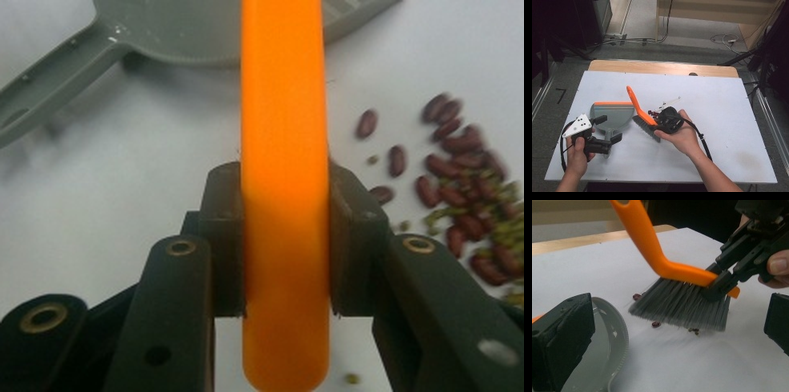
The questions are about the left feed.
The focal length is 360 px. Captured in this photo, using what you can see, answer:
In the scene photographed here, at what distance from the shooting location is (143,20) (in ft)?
0.741

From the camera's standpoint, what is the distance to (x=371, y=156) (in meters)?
0.181

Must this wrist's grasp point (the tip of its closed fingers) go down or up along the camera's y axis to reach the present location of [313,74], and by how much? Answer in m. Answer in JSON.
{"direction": "up", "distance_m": 0.037}

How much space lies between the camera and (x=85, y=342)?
0.060 metres

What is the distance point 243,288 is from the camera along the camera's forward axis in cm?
7.9

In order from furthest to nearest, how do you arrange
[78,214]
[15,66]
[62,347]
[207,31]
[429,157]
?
[15,66]
[207,31]
[78,214]
[429,157]
[62,347]

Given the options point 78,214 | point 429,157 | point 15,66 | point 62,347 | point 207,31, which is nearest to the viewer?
point 62,347

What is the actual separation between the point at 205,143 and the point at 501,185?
149 mm

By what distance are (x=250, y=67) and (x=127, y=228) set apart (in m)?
0.137

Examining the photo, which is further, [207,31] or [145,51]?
[207,31]

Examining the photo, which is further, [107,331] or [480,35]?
[480,35]

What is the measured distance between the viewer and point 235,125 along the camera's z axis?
202mm

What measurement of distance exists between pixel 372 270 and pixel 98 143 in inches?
7.54

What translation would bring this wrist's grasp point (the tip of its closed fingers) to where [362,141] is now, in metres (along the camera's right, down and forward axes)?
(0.046, -0.035, 0.072)

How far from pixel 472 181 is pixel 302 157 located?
12.0cm

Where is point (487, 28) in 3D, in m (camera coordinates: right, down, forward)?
(0.120, -0.090, 0.193)

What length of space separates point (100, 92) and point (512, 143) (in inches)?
9.23

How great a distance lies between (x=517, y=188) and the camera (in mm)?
164

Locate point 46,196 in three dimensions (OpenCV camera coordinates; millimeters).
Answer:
(-130, 0, 210)

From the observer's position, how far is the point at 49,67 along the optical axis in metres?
0.202

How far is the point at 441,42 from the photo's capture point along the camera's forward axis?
0.195m

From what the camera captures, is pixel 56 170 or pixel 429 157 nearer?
pixel 429 157

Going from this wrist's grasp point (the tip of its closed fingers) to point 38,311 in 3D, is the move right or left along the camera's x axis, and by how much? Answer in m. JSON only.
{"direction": "left", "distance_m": 0.043}

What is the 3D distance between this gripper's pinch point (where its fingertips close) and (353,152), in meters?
0.087

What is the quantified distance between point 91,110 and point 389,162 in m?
0.183

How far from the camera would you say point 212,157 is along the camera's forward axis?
19.8 cm

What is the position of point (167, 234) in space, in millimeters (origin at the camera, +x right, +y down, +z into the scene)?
(-50, 20, 188)
